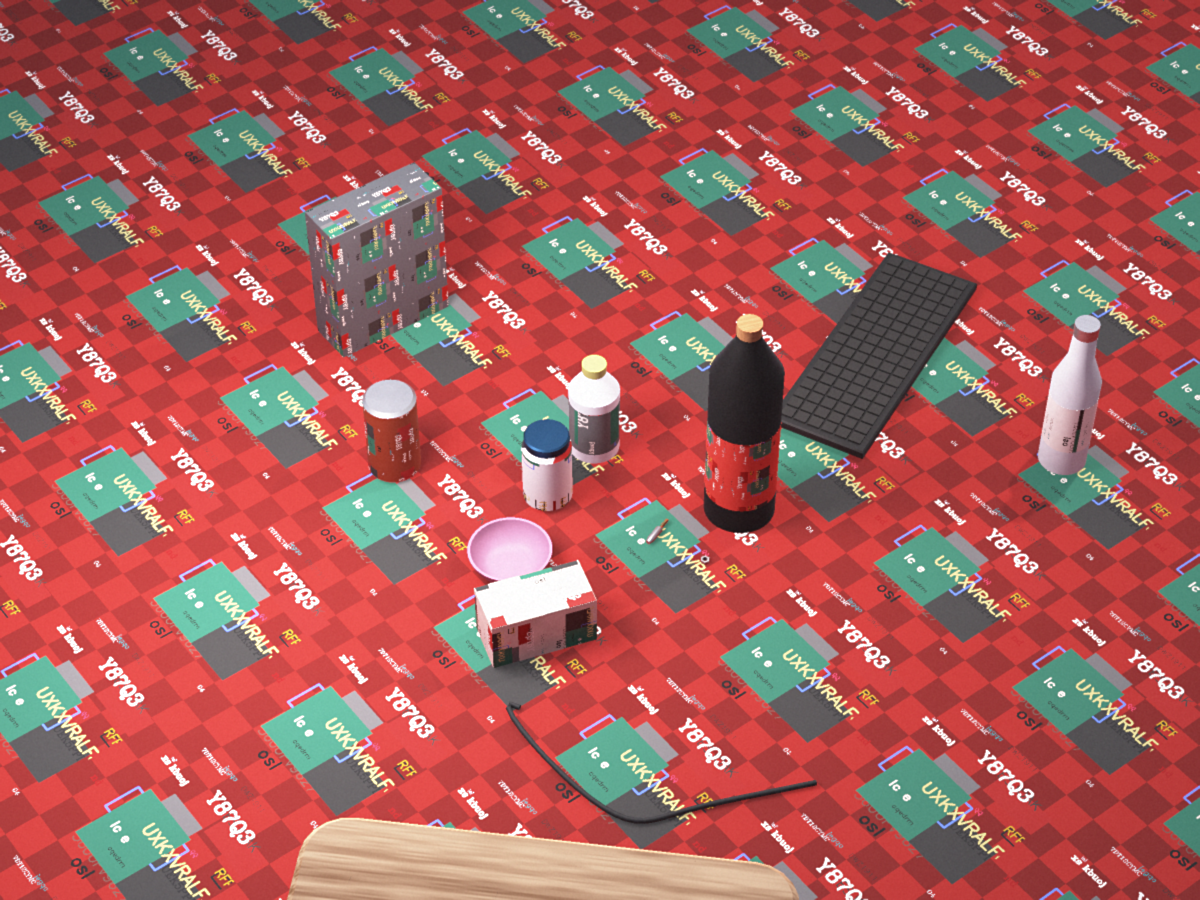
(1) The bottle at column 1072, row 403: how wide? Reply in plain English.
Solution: roughly 0.2 ft
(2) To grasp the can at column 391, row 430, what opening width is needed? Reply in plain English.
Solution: Looks like 0.2 ft.
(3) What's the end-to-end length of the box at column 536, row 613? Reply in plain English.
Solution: Roughly 0.5 ft.
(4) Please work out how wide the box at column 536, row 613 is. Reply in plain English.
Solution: About 0.3 ft, judging by the image.
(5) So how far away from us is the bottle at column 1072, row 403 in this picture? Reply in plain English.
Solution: Maybe 10.1 ft.
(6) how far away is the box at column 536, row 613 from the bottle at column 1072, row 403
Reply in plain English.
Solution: Close to 2.3 ft.
